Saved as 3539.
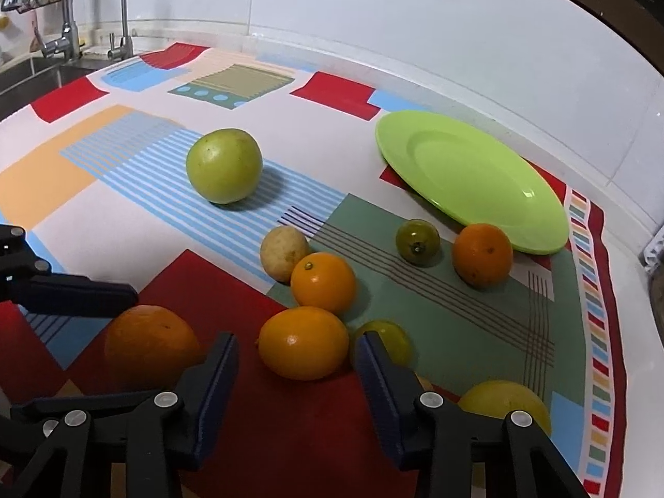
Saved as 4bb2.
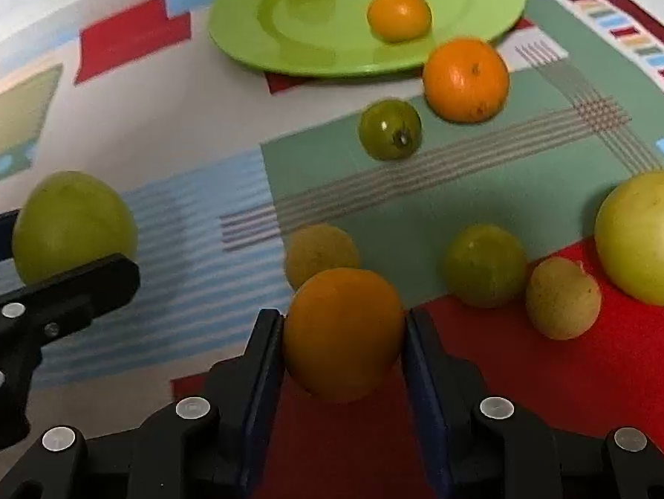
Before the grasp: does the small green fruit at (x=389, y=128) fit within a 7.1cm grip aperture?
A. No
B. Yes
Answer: B. Yes
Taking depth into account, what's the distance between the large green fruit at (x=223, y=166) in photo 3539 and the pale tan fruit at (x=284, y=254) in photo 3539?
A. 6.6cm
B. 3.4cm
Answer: A. 6.6cm
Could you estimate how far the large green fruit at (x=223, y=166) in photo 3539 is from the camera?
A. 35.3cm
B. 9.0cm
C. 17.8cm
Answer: C. 17.8cm
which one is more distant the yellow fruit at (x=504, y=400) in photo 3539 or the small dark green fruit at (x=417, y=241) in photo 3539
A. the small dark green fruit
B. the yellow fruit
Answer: A. the small dark green fruit
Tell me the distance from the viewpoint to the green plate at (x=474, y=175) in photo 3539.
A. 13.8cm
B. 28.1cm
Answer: B. 28.1cm
